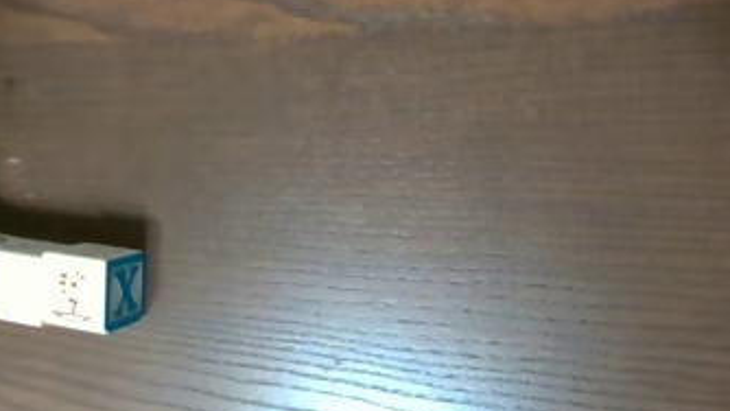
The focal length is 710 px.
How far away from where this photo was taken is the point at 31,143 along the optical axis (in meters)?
0.310

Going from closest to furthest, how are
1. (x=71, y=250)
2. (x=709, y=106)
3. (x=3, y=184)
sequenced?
(x=709, y=106) < (x=71, y=250) < (x=3, y=184)

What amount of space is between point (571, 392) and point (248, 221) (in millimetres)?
139

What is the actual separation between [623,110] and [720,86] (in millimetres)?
30

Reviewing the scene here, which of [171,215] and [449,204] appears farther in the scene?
[171,215]

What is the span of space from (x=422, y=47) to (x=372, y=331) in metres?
0.109

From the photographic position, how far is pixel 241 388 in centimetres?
29.2

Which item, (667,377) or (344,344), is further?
(344,344)

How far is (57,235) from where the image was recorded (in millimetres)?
310

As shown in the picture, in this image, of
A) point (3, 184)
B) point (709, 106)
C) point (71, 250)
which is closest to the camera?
point (709, 106)

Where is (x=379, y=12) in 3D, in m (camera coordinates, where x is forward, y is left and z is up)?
(0.267, -0.005, 0.071)

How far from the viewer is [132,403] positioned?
0.307 meters

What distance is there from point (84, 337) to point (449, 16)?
208 mm

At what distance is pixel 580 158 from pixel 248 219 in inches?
5.06

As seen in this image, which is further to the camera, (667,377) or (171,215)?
(171,215)

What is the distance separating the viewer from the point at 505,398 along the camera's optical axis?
265mm

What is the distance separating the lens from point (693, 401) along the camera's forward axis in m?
0.248

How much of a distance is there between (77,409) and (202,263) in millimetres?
98

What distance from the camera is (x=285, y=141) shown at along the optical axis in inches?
11.01

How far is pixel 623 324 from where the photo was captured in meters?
0.252

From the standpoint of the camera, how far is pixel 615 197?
25.0cm

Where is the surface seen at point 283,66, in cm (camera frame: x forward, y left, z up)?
(27.8, 3.2, 5.4)

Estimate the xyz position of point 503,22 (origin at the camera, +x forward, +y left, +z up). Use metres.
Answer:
(0.256, -0.048, 0.064)
